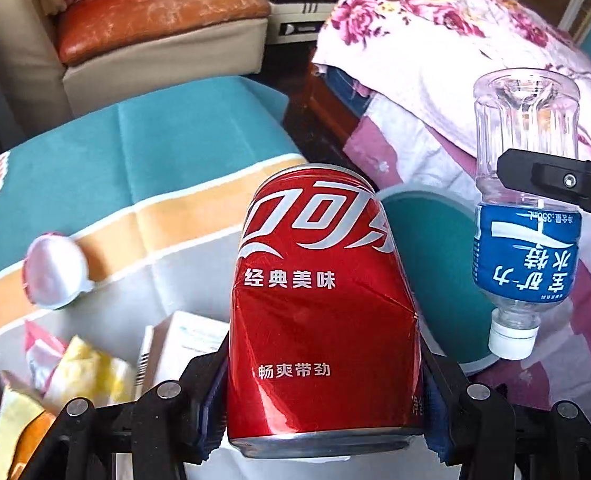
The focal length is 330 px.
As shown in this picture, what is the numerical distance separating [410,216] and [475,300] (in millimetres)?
158

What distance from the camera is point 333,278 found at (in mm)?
90

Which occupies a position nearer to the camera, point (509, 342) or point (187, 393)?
point (187, 393)

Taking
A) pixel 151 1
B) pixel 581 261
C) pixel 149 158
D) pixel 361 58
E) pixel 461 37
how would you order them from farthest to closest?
pixel 151 1, pixel 361 58, pixel 461 37, pixel 581 261, pixel 149 158

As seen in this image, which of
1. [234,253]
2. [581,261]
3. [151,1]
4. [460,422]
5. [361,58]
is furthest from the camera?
[151,1]

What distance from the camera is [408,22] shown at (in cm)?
44.5

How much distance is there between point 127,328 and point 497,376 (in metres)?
0.582

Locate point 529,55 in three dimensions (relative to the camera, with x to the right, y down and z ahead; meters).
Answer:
(0.369, -0.307, 0.357)

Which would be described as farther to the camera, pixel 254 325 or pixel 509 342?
pixel 509 342

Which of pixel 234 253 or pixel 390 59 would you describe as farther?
pixel 390 59

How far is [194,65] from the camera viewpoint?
2.775ft

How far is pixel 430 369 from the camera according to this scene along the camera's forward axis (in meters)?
0.081

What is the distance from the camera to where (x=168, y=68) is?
0.804m

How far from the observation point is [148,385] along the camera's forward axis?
155 millimetres

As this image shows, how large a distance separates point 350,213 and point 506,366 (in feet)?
1.776

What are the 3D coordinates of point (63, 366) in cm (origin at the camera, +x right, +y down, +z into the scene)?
(-12.4, 6.5, 12.9)

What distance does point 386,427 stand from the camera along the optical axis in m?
0.067

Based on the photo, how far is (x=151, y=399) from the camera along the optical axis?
0.070m

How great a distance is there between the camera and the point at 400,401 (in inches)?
2.84

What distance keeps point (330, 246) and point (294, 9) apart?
136.4 cm

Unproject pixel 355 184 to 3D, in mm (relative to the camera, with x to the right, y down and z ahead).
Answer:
(21, -20, 111)

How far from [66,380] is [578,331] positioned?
56.8cm
